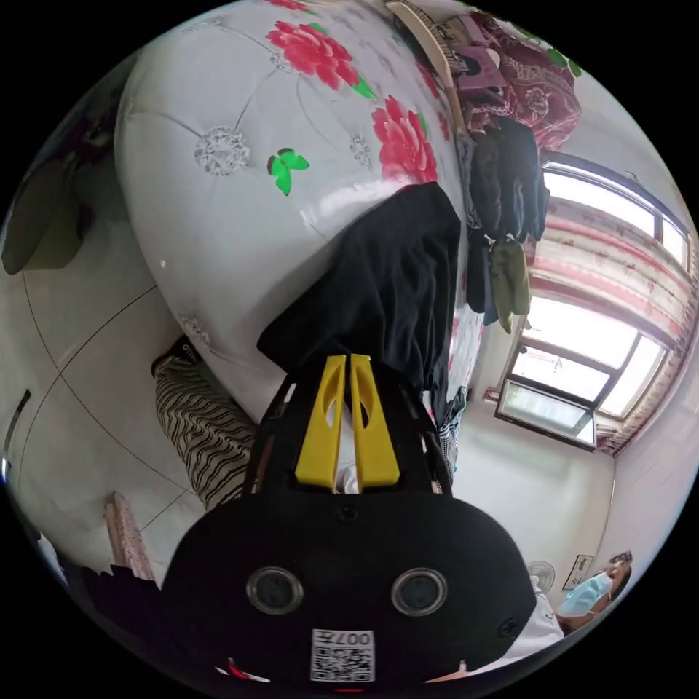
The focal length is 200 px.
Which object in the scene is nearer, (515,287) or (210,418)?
(210,418)

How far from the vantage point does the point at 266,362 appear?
0.538 ft

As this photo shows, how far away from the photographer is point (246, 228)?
0.370 ft

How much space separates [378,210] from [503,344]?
8.408 ft

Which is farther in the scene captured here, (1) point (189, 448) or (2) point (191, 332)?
(1) point (189, 448)

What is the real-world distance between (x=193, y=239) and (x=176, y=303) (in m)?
0.048

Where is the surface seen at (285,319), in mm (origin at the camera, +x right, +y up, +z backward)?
(-53, 28, -158)

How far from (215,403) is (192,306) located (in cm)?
35.5

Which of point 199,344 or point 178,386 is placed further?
point 178,386

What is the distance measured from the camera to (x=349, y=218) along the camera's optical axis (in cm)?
18.2

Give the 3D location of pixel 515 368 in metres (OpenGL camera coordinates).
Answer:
(2.225, -0.192, -2.246)

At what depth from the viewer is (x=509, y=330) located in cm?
68.3

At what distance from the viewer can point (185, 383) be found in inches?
16.81

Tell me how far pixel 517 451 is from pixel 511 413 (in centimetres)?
52.2

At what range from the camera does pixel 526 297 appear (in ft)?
1.903

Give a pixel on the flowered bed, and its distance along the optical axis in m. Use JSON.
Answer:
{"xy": [219, 218], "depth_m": 0.097}

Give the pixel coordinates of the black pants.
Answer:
[385,283]

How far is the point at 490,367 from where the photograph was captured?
232.6cm

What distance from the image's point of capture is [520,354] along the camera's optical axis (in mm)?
2109
